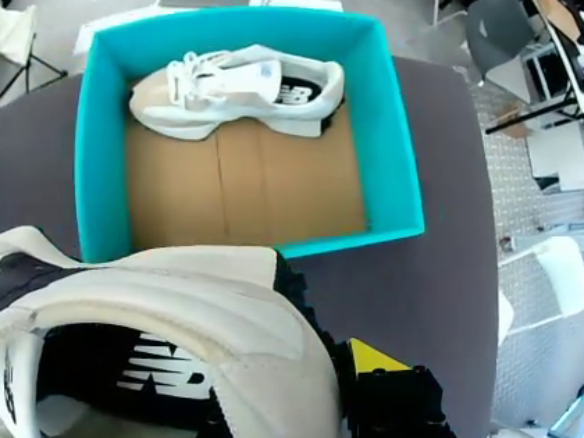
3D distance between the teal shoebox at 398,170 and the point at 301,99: 0.17 m
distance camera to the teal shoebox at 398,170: 0.34 m
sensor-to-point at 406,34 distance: 1.41 m
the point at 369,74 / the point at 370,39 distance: 0.05 m
